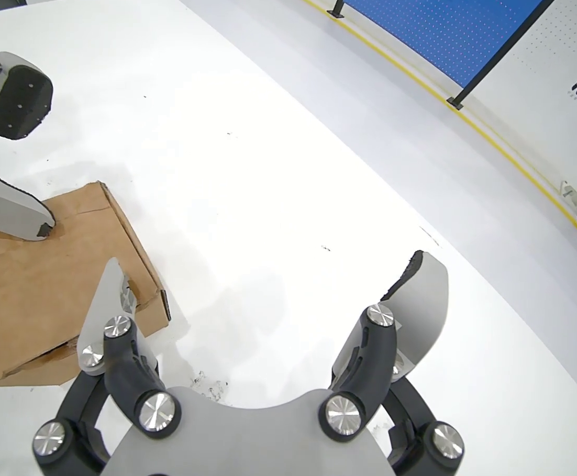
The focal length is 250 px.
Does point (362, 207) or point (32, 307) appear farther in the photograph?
point (362, 207)

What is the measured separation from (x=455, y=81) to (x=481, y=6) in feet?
1.682

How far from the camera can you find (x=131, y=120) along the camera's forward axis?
0.260 meters

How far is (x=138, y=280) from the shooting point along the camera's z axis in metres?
0.121

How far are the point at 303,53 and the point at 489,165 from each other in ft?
5.089

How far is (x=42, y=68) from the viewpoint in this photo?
25.6cm

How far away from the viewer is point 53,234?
11.7 cm

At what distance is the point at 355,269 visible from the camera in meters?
0.263

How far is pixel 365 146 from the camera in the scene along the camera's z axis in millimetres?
1487

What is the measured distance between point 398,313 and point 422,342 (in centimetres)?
1.2

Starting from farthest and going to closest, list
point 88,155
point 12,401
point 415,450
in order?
point 88,155 > point 12,401 > point 415,450

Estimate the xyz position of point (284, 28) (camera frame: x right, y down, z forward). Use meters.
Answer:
(-0.038, -1.607, 1.890)

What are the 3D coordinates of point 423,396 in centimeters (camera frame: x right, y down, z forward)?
(11.9, 14.1, 22.4)

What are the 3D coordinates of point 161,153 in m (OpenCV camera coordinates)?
(-0.137, -0.088, 0.252)

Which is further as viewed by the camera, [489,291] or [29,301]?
[489,291]

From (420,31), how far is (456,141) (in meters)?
0.993

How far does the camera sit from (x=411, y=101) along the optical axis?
1923mm

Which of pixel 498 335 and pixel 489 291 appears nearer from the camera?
pixel 498 335

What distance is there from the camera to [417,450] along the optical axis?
0.069 metres

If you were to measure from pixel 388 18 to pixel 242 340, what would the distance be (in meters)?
2.834

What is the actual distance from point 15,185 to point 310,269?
27.7 centimetres

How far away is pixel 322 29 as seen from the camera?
2.075m

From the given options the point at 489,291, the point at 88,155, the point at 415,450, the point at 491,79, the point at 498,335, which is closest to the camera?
the point at 415,450
